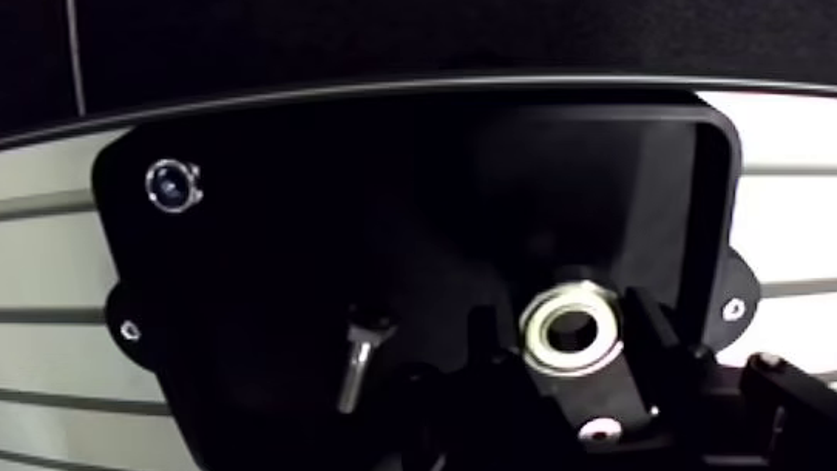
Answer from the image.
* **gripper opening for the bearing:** 0.029 meters
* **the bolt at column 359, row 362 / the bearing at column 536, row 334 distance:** 0.063 meters
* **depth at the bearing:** 0.176 meters
